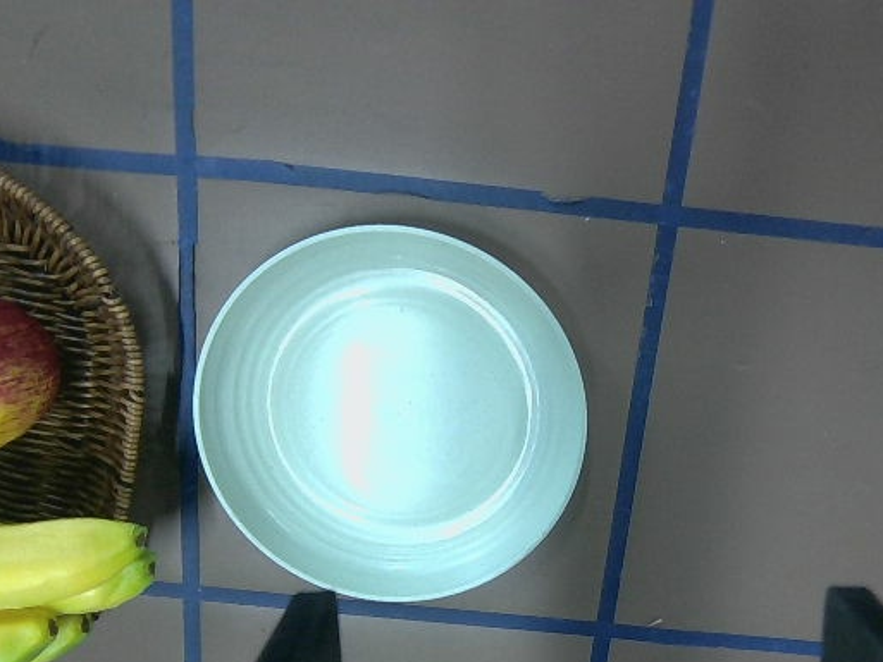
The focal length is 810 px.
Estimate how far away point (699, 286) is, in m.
0.411
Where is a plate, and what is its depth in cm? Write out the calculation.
Position in the image: (391, 411)
Opposite edges: (195, 413), (586, 413)
Size in the image = 586 - 195 = 391 px
True size ~ 19.7 cm
Depth = focal length * true size / size in the image = 810 * 19.7 / 391 = 40.8 cm
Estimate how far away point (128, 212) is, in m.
0.400
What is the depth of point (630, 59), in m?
0.380
